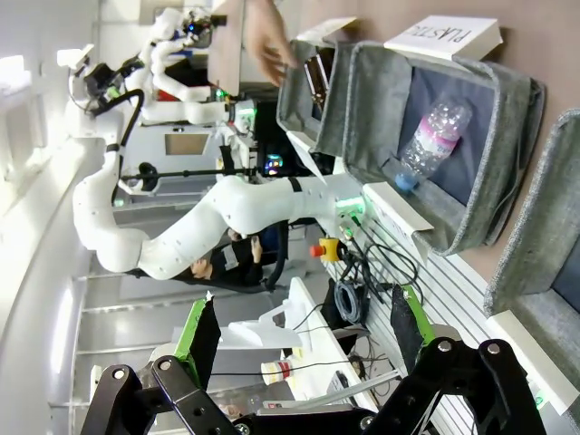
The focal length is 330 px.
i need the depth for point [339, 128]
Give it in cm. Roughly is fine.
Roughly 59 centimetres.

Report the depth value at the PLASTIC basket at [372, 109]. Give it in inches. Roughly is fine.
Roughly 20 inches from the viewpoint.

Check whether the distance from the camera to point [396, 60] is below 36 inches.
Yes.

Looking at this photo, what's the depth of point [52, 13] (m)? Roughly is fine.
2.19 metres or so.

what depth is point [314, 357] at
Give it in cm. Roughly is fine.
Estimated at 106 centimetres.

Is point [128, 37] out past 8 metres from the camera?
No.

